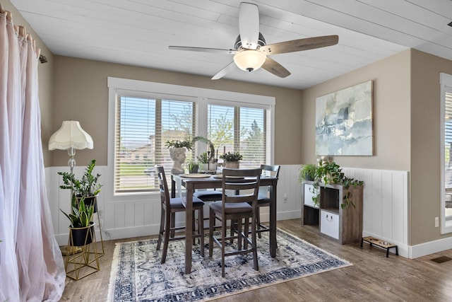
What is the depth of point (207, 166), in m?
3.10
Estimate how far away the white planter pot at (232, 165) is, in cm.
283.8
